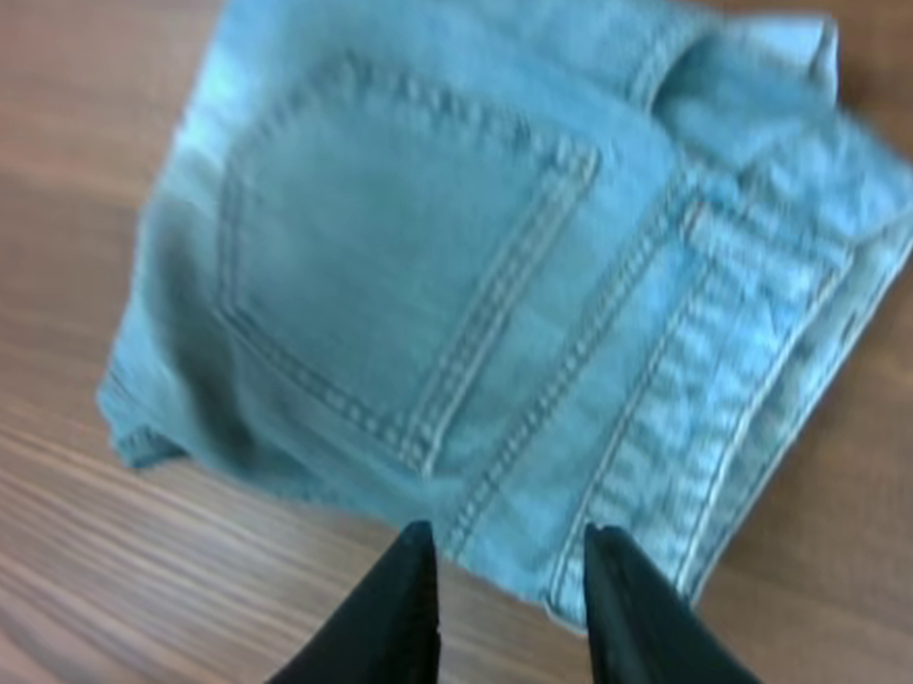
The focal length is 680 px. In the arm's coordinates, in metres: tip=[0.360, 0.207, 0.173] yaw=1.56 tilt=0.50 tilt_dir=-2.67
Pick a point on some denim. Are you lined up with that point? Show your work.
Denim: pixel (535, 225)
Spot straight below the gripper: (629, 415)
Error right in the picture ~ -0.034 m
Error up in the picture ~ 0.066 m
Picture right, in the arm's axes = (cos(yaw), sin(yaw)) = (cos(1.56), sin(1.56)) = (0.011, 1.000)
Picture up, in the arm's axes = (-sin(yaw), cos(yaw)) = (-1.000, 0.011)
Move = error right * picture right + error up * picture up = -0.034 * (0.011, 1.000) + 0.066 * (-1.000, 0.011) = (-0.066, -0.033) m
New position = tip + move = (0.360, 0.207) + (-0.066, -0.033) = (0.294, 0.174) m
Length of the move = sqrt((-0.066)**2 + (-0.033)**2) = 0.074 m
Lined up (within 0.02 m)? 0.074 >= 0.02, so no
